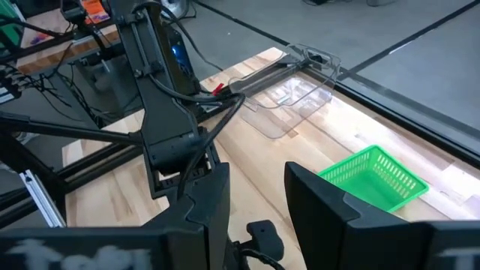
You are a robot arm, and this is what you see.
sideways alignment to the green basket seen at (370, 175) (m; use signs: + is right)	0.245
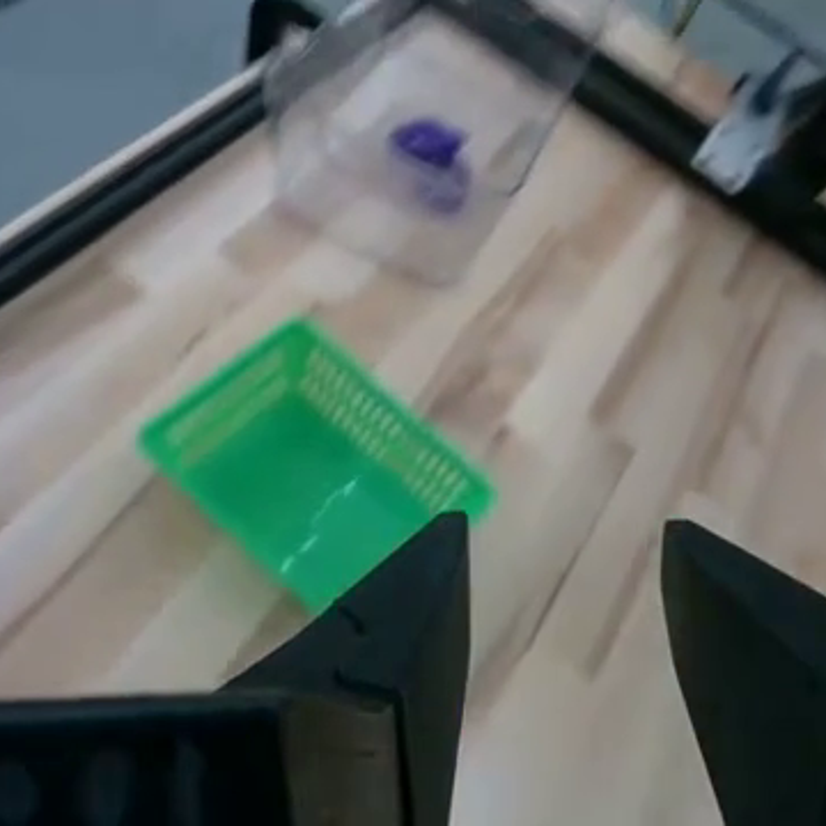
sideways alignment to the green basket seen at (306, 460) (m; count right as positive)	-0.130
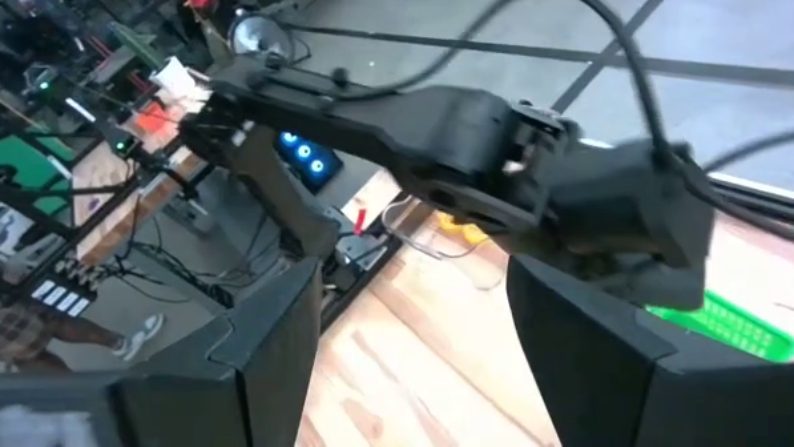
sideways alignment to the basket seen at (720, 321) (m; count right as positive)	0.313
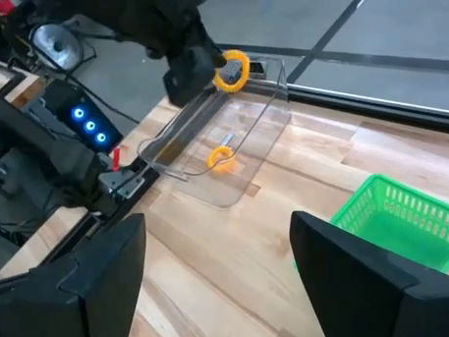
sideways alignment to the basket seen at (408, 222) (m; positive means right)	0.245
